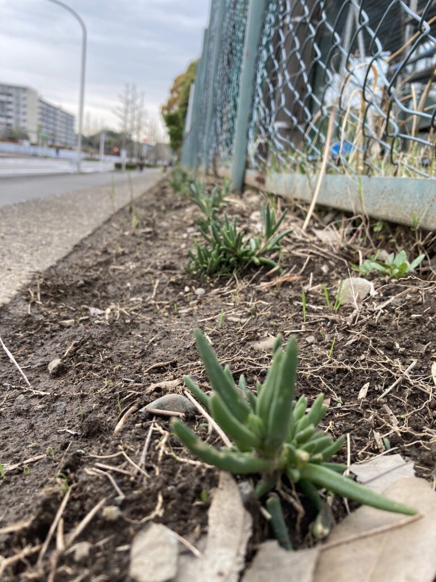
distance camera to pixel (44,450): 12 in
the grey stone at (170,404) camera distance: 13 in
deeper of pixel (350,383) and the small green seedling at (273,431): pixel (350,383)
